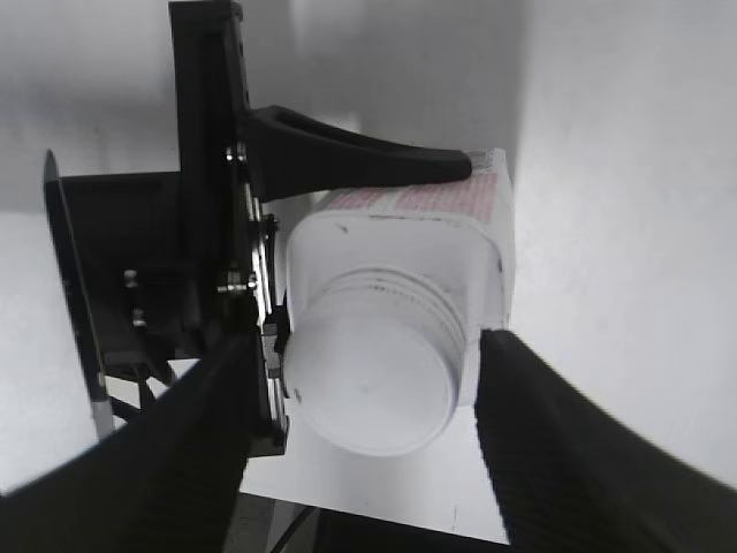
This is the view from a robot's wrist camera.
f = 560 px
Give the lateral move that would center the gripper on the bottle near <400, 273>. right 9 millimeters
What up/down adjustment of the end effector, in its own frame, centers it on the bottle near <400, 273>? up 13 millimeters
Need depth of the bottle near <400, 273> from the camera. 136 millimeters
